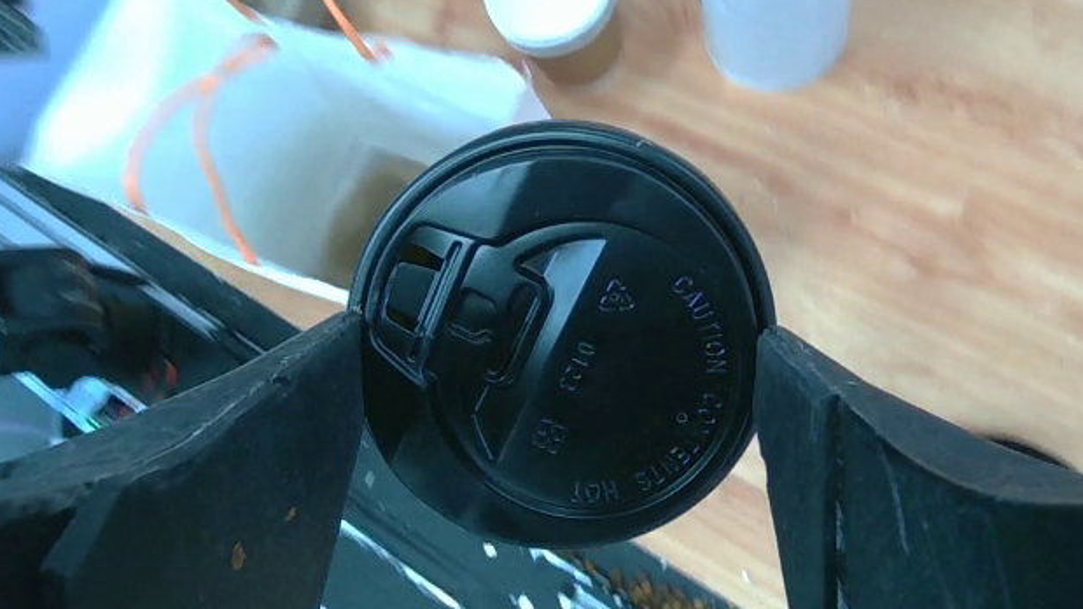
[request] Does a 0.038 metres opening suffice to grasp the takeout coffee cup across its width? Write 1 for yes and 0 for no.
[reply] 0
[request] Say the depth of the takeout coffee cup. (in meters)
[reply] 0.143 metres
